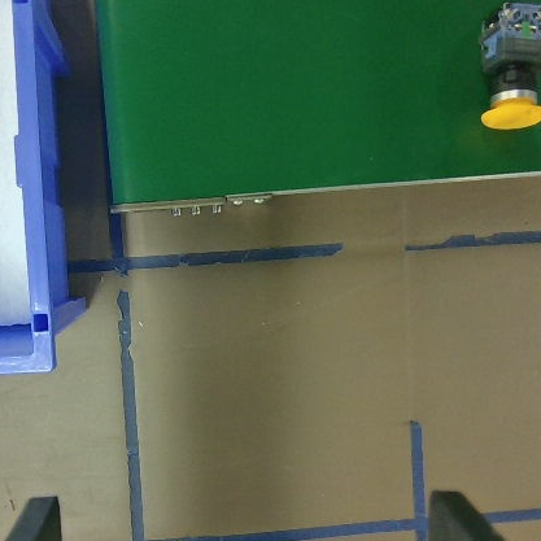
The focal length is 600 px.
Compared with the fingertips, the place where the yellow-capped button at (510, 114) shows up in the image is higher.
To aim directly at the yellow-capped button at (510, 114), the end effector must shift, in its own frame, up.
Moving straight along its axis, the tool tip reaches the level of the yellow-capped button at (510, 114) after 261 millimeters.
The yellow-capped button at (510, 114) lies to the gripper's right.
